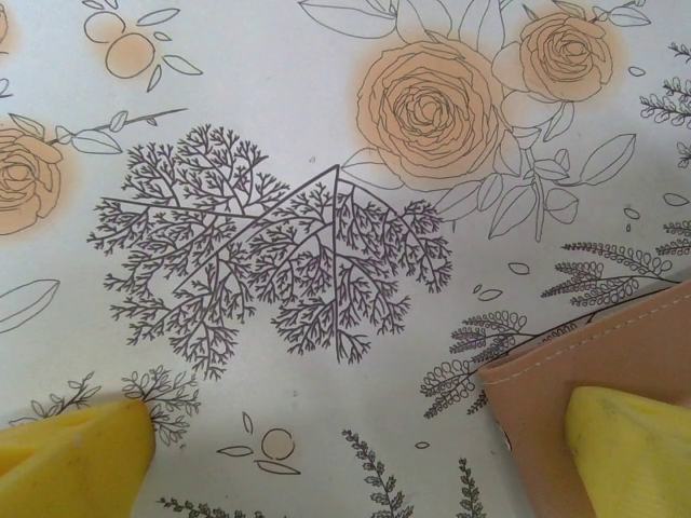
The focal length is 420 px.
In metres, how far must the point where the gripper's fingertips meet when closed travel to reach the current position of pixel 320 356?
0.015

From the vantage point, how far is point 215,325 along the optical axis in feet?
0.324

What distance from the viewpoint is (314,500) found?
0.313 ft

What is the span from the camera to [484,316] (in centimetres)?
10.3

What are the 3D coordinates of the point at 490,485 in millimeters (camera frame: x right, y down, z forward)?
(33, 53, 99)

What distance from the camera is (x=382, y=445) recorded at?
0.322ft

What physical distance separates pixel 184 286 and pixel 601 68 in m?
0.124

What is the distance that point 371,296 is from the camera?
0.335ft

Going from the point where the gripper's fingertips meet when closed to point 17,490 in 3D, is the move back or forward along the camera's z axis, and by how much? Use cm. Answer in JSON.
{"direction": "back", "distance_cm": 3.3}

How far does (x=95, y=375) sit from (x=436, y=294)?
0.269ft

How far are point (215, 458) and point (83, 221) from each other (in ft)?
0.209

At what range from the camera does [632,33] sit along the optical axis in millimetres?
116

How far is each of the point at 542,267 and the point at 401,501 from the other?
66 millimetres

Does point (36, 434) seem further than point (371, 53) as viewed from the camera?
No

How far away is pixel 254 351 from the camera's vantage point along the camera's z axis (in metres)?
0.099

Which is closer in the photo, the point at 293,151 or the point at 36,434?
the point at 36,434

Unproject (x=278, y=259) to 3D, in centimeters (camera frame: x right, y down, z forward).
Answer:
(-1.7, 0.0, 10.2)

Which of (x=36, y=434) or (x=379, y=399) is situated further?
(x=379, y=399)

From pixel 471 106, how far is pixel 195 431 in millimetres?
105

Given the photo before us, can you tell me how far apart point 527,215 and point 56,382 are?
12.0cm

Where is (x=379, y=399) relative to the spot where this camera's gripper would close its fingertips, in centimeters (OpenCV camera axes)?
(0.5, -0.1, 0.6)

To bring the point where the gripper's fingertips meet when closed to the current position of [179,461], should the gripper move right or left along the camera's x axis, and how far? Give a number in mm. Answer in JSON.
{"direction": "left", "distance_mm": 40}

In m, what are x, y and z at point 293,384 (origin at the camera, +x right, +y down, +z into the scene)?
(-0.013, 0.029, 0.098)

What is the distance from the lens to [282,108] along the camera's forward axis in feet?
0.350

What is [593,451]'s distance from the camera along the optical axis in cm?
8.4
